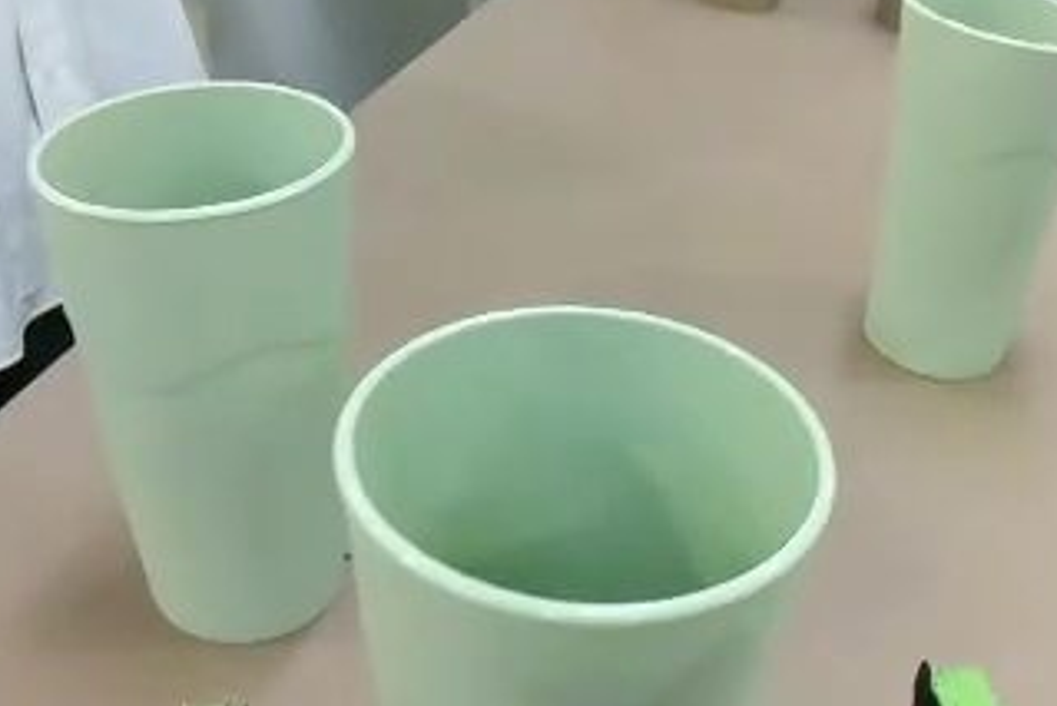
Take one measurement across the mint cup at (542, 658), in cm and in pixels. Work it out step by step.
Physical size ~ 7.1 cm
Edges: (378, 687), (783, 616)
Apparent size = sqrt((783 - 378)**2 + (687 - 616)**2) = 411 px
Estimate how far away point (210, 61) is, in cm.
227.1
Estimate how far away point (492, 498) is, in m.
0.254
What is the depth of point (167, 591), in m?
0.363
